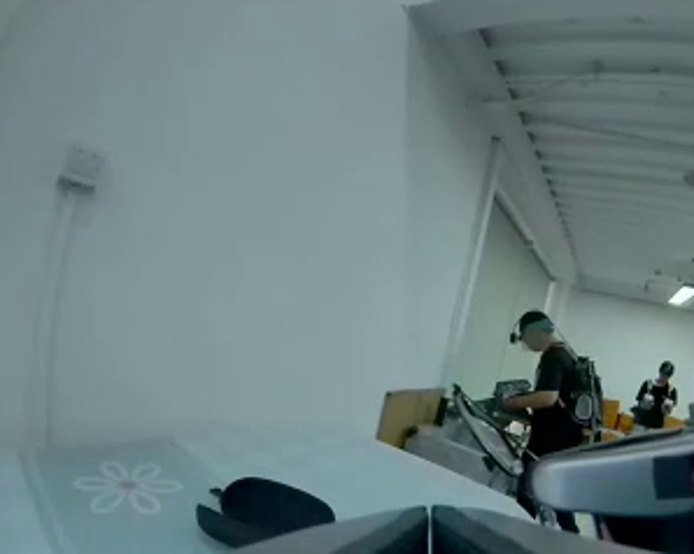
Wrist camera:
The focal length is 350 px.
**How far is the point at (657, 215) from where the picture was taken in m? Round it.**
Looks like 2.3 metres.

**How much farther into the scene does the point at (159, 73) lie than the point at (646, 494) in m? Round it.**
Something like 0.7 metres.

**Report the depth value at the point at (546, 257). Give it in m. Round it.**
It's 3.6 metres away.

**When you look at this picture and think about how far things are from the camera, which would you say is nearer, the point at (371, 334) or the point at (648, 194)?**
Pretty sure it's the point at (371, 334).

**Tell me how far into the scene the point at (688, 150) sits, measured from the camera. Give it in m. Round it.**
The point at (688, 150) sits about 1.6 metres away.

